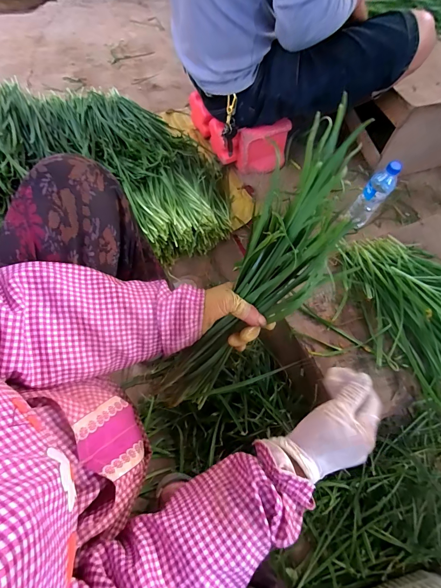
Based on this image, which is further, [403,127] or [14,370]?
[403,127]

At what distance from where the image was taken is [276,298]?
1.257 feet

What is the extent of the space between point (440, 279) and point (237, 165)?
67.3cm

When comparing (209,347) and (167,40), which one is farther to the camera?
(167,40)

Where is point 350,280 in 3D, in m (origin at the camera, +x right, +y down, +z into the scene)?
(0.243, -0.025, 0.568)

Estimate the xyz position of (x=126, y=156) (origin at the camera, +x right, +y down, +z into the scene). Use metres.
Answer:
(-0.248, -0.364, 0.805)

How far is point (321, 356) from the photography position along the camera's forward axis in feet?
1.71

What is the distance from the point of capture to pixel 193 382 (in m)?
0.41

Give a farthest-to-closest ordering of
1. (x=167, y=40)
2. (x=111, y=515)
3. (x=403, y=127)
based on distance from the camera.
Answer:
(x=167, y=40), (x=403, y=127), (x=111, y=515)

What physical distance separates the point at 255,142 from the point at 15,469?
0.93m

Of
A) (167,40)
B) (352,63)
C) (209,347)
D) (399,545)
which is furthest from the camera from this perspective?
(167,40)

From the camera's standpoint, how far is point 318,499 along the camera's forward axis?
0.58 metres

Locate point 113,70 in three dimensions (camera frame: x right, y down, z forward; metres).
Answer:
(-0.432, -0.902, 1.225)

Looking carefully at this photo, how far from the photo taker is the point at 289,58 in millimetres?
707

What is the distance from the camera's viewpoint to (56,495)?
0.20 metres

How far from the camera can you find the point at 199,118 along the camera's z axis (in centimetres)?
103.9

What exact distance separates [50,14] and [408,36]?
1.66 meters

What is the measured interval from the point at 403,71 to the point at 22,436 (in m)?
0.93

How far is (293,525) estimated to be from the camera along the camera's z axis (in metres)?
0.27

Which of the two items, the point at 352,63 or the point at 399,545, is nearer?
the point at 399,545

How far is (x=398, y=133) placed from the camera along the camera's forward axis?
0.82 m

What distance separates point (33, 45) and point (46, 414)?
1.62 metres

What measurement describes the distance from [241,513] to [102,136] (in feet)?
2.82
